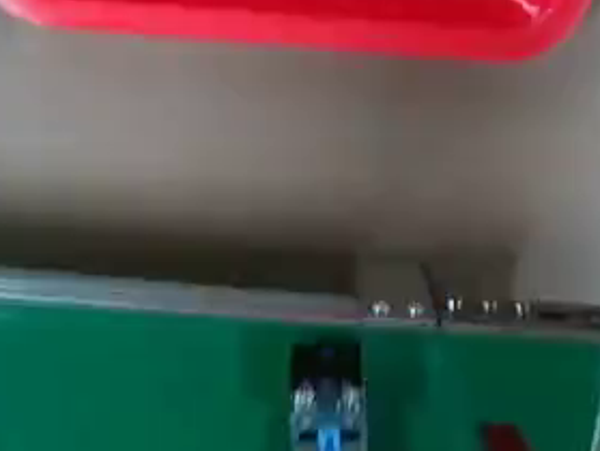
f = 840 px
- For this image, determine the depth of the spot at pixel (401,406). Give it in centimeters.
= 37.1
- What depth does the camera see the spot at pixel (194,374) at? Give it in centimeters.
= 37.0
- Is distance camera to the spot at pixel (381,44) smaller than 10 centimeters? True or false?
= False
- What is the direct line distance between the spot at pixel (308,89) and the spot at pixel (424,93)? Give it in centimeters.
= 5.4
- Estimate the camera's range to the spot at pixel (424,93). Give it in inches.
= 15.2
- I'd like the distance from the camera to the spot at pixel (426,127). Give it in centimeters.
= 39.3
